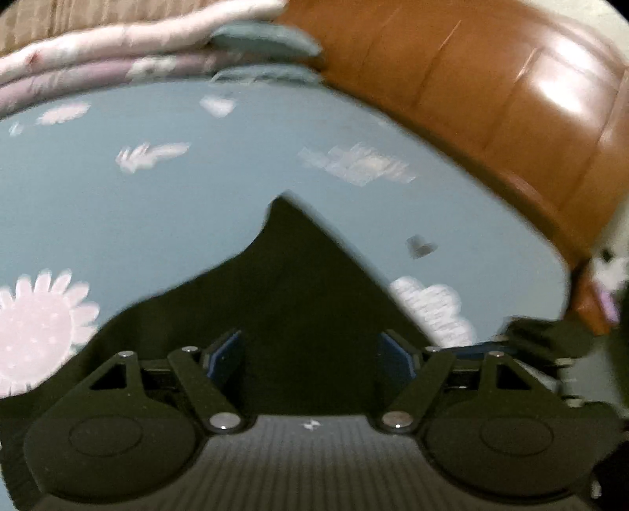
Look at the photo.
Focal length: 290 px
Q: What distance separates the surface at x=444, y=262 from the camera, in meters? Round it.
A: 0.37 meters
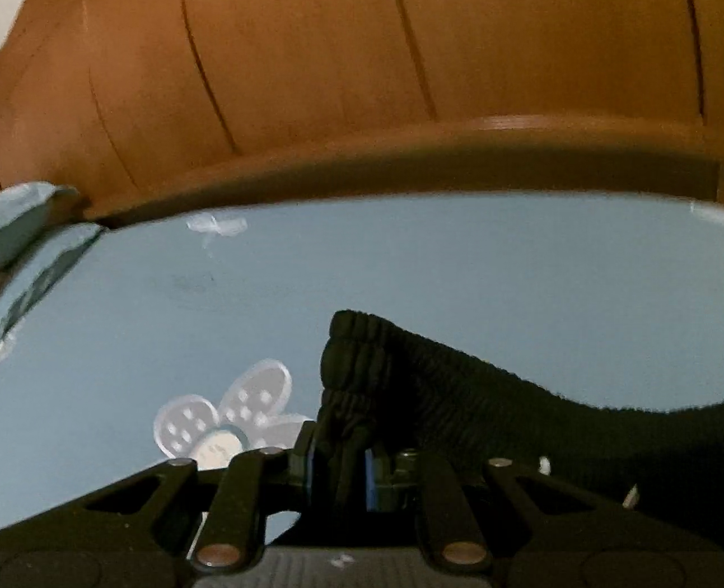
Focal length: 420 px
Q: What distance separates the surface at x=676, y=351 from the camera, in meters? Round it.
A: 0.18 meters
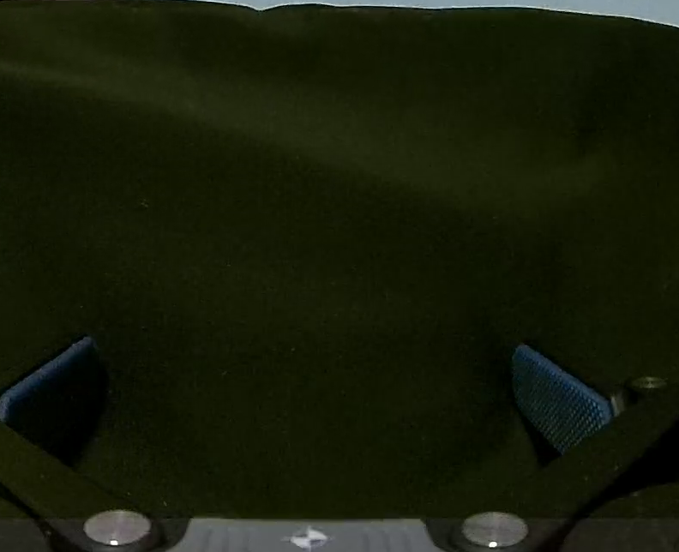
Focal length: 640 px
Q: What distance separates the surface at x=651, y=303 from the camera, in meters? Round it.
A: 0.17 meters
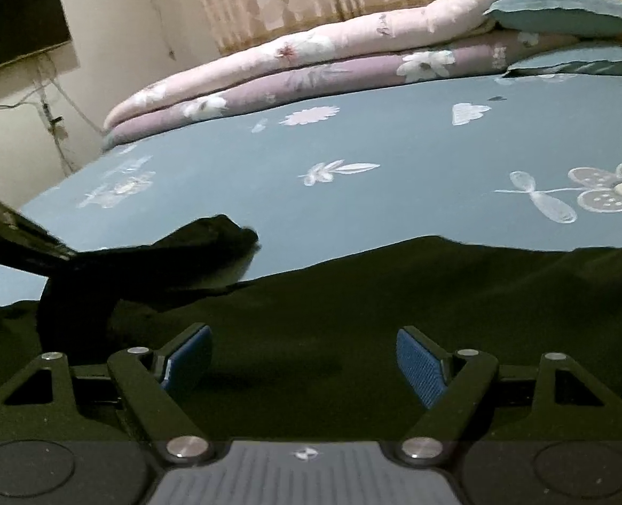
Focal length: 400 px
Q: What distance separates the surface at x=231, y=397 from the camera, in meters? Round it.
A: 0.26 meters
